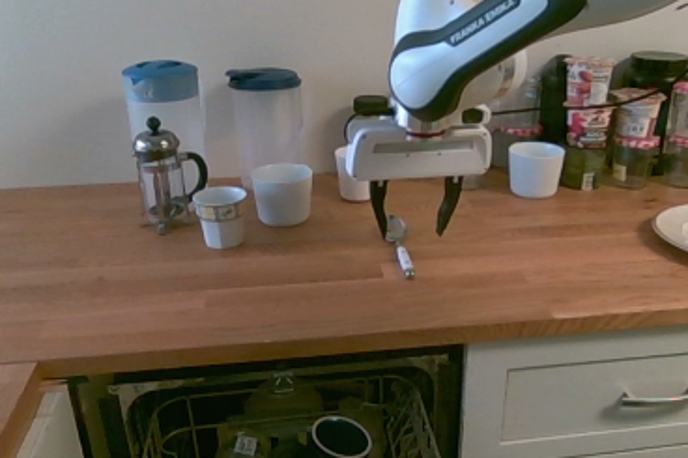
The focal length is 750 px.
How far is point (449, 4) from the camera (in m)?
0.88
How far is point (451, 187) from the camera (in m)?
1.05
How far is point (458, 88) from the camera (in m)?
0.79
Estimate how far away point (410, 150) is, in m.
1.00
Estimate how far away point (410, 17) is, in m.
0.89
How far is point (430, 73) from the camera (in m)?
0.79
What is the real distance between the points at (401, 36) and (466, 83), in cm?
17.0
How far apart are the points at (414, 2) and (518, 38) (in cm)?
21.1
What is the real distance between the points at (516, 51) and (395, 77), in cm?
14.3
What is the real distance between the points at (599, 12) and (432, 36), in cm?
17.3
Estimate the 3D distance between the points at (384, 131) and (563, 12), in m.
0.33
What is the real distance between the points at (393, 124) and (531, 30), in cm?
30.1
